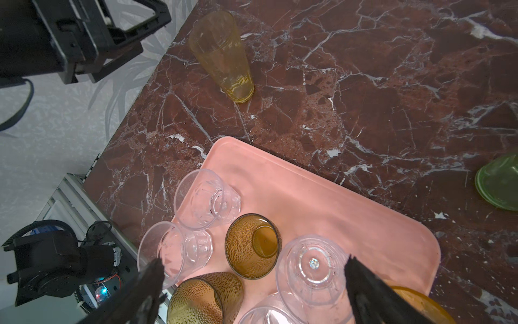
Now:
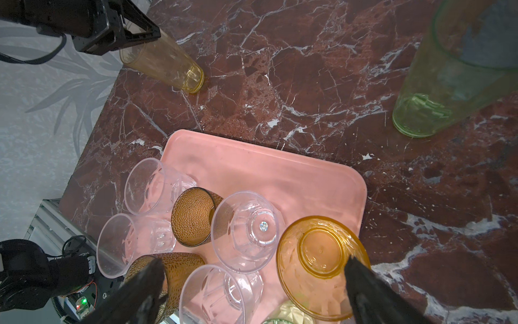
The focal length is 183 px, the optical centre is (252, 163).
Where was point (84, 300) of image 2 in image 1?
[104, 291]
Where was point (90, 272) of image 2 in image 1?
[115, 264]
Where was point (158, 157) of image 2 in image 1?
[198, 159]
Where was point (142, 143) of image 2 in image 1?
[182, 140]
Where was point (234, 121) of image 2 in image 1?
[288, 140]
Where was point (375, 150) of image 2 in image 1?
[451, 211]
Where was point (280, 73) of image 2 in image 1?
[347, 100]
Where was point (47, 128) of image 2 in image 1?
[82, 102]
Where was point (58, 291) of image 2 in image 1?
[85, 280]
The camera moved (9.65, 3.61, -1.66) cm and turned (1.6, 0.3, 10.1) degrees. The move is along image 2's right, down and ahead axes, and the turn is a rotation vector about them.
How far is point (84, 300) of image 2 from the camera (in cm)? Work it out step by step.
Match in image 1: (104, 291)
Lens distortion: small, but non-square pixels can throw off triangulation
Depth by eye ≈ 38.0 cm
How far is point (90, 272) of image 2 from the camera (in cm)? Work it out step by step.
Match in image 1: (115, 264)
Lens distortion: small, but non-square pixels can throw off triangulation
Depth by eye ≈ 38.0 cm
